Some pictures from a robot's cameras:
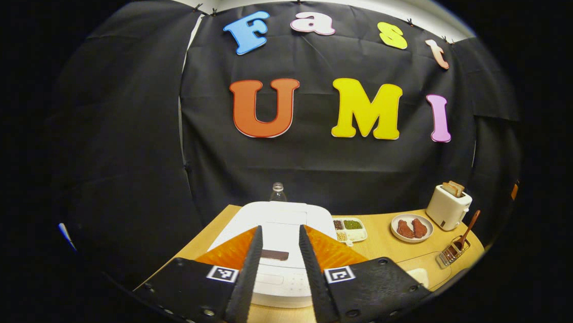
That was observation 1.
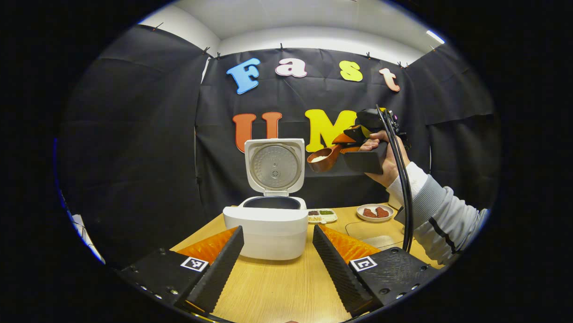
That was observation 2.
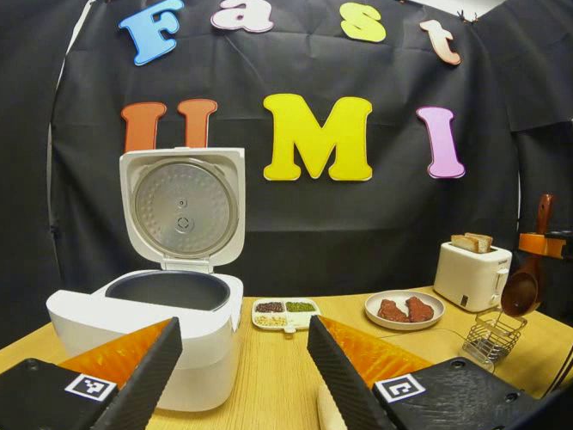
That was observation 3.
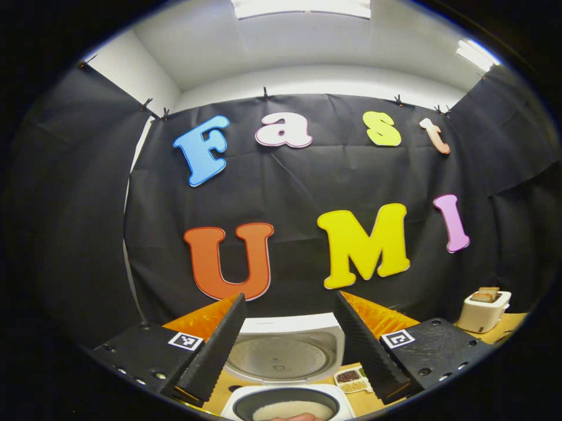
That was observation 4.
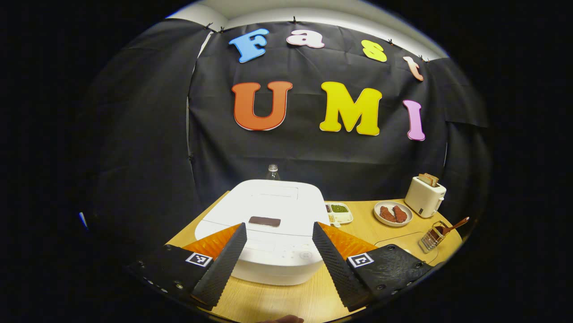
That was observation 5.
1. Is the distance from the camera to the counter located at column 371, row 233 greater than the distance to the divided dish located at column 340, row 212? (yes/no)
No
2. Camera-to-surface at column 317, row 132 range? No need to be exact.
685 millimeters
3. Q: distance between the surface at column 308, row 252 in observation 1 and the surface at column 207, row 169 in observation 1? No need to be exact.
793 millimeters
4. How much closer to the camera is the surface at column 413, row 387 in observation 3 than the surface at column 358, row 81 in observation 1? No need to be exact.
536 millimeters
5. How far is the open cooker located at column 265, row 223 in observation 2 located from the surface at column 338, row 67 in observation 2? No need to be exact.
1232 millimeters
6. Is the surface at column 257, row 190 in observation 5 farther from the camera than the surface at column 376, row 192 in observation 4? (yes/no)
No
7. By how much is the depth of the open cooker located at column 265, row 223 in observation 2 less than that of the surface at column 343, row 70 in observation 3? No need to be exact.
499 millimeters
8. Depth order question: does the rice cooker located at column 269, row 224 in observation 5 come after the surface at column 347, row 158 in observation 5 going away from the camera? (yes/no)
No
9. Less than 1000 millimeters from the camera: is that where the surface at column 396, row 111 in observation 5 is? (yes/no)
Yes
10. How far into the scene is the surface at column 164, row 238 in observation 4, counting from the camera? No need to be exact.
603 millimeters
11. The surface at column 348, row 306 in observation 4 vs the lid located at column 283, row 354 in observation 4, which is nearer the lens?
The surface at column 348, row 306 in observation 4
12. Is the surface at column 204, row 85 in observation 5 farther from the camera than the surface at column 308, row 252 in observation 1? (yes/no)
Yes
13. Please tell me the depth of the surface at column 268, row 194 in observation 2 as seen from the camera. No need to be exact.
579 millimeters
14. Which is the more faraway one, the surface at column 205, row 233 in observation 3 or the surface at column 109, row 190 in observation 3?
The surface at column 109, row 190 in observation 3
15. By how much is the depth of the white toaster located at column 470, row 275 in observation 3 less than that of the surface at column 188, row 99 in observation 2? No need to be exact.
245 millimeters
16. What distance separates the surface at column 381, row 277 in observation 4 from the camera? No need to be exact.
557 millimeters
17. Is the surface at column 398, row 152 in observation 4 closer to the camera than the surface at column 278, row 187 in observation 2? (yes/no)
No
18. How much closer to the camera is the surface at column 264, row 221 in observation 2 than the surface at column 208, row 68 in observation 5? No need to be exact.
295 millimeters
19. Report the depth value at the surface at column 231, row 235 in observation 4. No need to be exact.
622 millimeters
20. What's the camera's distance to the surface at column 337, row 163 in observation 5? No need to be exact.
709 millimeters
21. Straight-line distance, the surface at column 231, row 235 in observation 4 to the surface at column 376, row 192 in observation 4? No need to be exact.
560 millimeters
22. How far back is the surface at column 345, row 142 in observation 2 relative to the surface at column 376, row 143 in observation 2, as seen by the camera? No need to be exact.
127 millimeters
